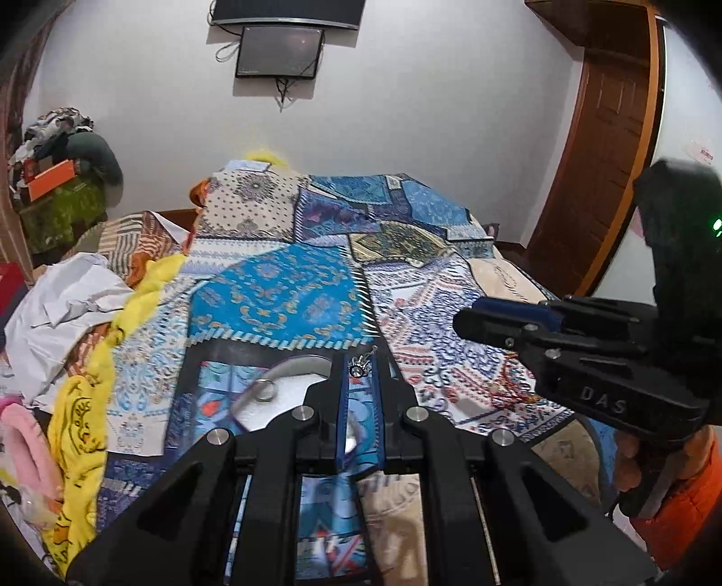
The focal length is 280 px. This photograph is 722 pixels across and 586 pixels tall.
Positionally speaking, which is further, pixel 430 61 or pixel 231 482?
pixel 430 61

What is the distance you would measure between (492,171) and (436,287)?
1.76 meters

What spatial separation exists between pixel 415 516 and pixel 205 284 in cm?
32.4

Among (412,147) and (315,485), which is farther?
(412,147)

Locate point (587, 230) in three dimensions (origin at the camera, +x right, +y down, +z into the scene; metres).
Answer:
(1.573, -0.426, 1.422)

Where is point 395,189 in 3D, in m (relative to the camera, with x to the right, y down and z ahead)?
(0.108, -0.325, 0.846)

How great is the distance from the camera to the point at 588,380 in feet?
0.23

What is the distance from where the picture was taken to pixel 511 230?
207.1 centimetres

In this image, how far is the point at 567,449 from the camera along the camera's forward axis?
0.15 meters

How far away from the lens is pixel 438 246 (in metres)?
0.59

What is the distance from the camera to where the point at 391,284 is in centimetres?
38.4

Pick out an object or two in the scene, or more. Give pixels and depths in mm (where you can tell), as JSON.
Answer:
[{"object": "small silver earring", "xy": [359, 364], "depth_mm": 276}, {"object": "bed cover", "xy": [280, 293], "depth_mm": 337}, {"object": "wooden door", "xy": [605, 149]}, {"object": "orange box", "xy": [49, 178]}, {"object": "silver ring", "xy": [266, 390]}, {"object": "heart-shaped jewelry box", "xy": [289, 397], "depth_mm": 212}]

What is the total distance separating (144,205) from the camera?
1.19 meters

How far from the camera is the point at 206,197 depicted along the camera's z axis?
0.55 meters

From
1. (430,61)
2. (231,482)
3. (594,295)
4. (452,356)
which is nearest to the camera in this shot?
(231,482)

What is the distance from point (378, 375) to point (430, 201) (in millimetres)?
801

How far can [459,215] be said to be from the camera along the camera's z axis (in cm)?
80.2

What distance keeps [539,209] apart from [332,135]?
1.76 meters
